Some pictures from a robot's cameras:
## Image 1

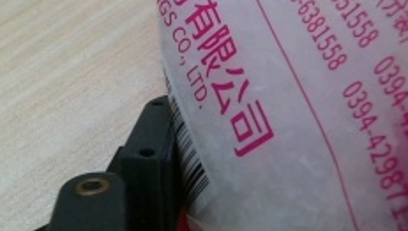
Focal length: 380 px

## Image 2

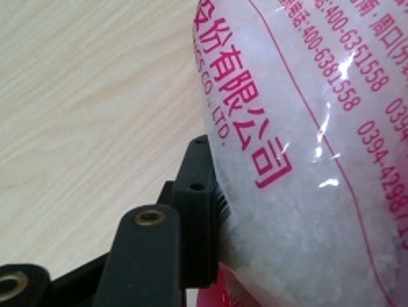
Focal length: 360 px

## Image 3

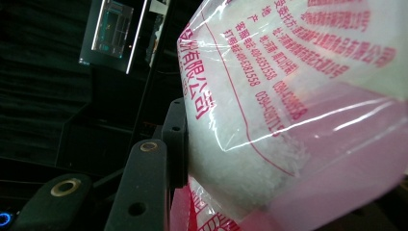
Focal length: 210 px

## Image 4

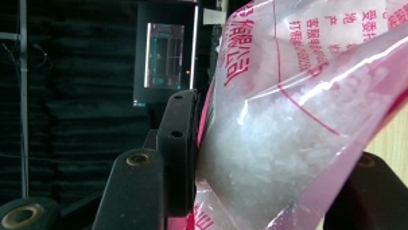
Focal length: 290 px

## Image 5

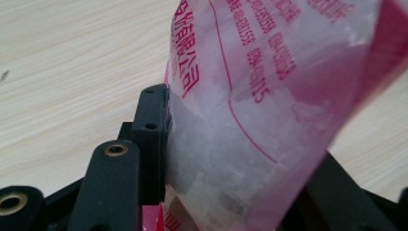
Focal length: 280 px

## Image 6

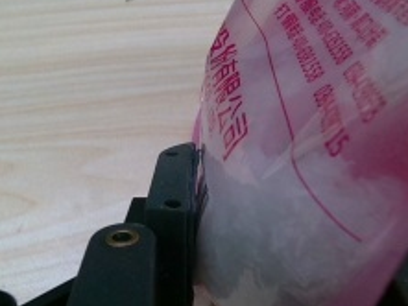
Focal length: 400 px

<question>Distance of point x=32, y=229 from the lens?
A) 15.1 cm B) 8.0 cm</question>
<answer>A</answer>
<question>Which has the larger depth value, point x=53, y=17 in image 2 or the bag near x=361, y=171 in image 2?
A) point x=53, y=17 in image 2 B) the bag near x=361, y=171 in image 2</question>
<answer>A</answer>
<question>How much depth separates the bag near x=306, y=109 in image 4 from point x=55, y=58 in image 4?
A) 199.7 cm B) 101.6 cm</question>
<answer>A</answer>
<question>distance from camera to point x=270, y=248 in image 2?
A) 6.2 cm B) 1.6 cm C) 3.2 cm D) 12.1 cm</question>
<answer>A</answer>
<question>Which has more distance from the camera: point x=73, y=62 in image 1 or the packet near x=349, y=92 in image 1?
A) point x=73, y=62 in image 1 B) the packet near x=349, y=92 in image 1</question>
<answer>A</answer>
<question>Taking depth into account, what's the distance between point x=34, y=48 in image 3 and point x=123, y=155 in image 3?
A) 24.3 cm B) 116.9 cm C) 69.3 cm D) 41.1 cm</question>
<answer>B</answer>
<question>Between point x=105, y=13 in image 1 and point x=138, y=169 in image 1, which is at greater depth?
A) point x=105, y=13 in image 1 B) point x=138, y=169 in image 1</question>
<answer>A</answer>
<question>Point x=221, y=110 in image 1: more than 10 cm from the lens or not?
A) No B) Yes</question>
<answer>A</answer>
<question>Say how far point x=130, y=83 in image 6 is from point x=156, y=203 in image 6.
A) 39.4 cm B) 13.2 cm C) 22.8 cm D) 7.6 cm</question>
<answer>B</answer>
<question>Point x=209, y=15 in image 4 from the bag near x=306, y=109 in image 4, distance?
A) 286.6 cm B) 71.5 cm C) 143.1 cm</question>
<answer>C</answer>
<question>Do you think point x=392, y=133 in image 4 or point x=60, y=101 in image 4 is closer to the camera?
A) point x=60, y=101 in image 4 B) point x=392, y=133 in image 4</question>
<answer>B</answer>
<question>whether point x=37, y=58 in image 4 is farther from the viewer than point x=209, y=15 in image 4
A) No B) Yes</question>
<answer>B</answer>
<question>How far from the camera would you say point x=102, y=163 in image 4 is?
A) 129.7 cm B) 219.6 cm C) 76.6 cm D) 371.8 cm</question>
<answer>B</answer>
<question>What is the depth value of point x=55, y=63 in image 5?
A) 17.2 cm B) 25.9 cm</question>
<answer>B</answer>
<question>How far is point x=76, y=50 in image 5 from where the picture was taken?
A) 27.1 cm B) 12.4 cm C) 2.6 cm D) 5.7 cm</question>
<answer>A</answer>
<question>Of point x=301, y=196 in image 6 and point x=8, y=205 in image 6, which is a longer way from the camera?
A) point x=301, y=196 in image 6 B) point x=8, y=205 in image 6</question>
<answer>B</answer>
